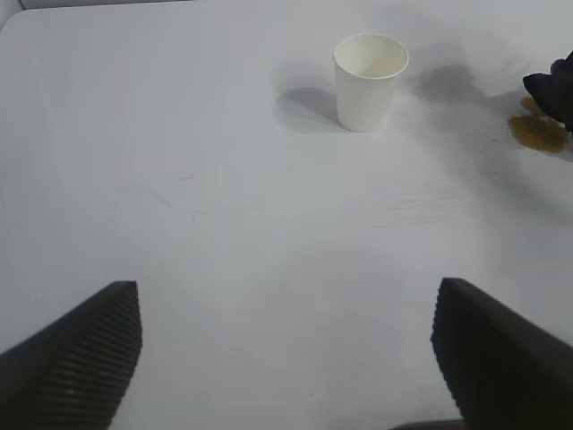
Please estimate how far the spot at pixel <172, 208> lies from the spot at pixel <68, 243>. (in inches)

around 3.8 inches

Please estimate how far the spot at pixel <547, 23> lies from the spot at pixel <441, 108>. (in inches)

around 9.0 inches

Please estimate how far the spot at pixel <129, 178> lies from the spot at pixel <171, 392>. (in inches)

around 8.7 inches

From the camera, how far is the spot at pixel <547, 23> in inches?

around 24.1 inches

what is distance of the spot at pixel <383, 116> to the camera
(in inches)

around 19.4 inches

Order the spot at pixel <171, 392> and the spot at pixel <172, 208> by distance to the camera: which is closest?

the spot at pixel <171, 392>

